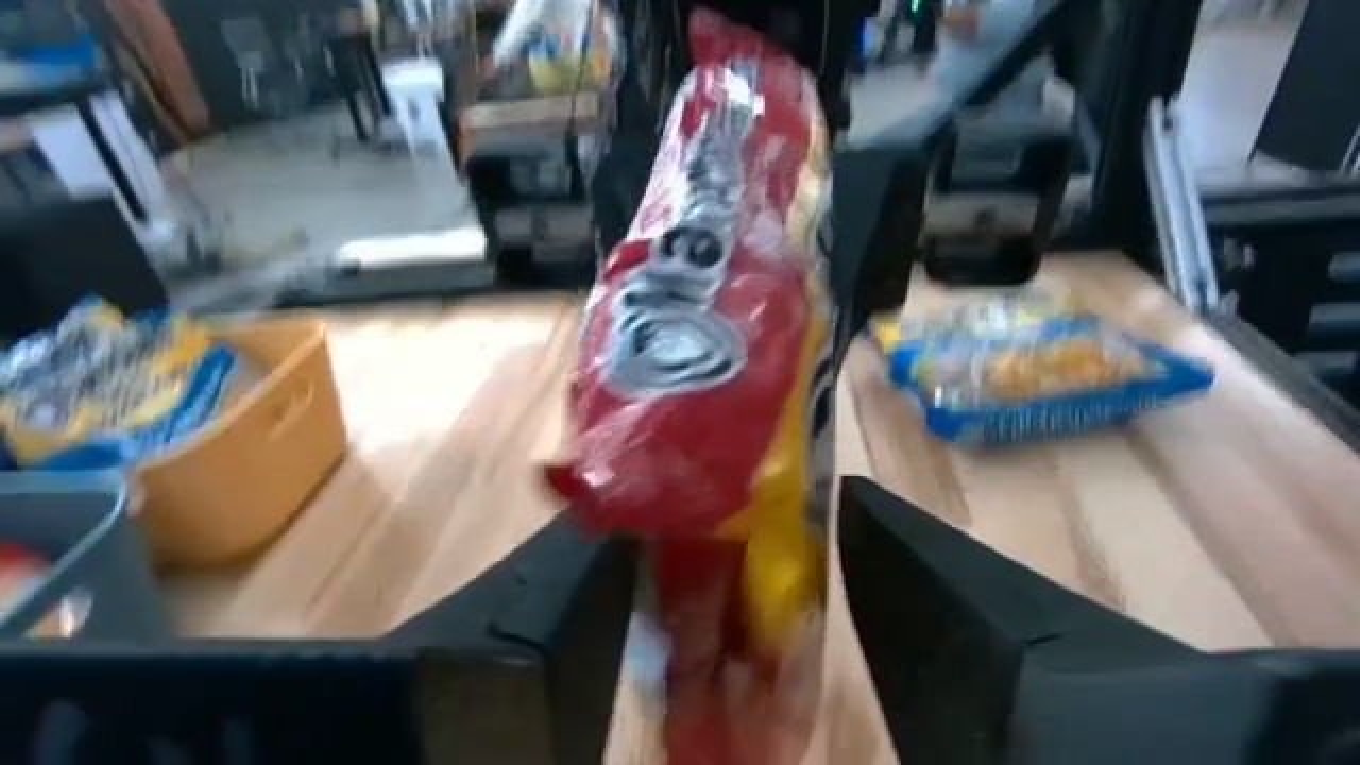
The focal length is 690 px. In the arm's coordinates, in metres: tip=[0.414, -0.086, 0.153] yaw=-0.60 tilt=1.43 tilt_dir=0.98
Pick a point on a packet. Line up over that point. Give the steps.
Packet: pixel (702, 364)
Spot straight below the gripper: (748, 509)
Gap right in the picture ≈ -0.004 m
Gap up in the picture ≈ -0.021 m, after correcting for the viewing angle (in raw pixels, the point is above the landing spot)
Picture right, in the arm's axes = (cos(yaw), sin(yaw)) = (cos(-0.60), sin(-0.60)) = (0.825, -0.565)
Picture up, in the arm's axes = (-sin(yaw), cos(yaw)) = (0.565, 0.825)
Move = gap right · picture right + gap up · picture up = -0.004 · (0.825, -0.565) + (-0.021) · (0.565, 0.825) = (-0.015, -0.015) m
Goal = tip + move = (0.414, -0.086) + (-0.015, -0.015) = (0.399, -0.101) m
Distance to move = √((-0.015)² + (-0.015)²) = 0.021 m
Lined up already (within 0.02 m)? 0.021 ≥ 0.02, so no
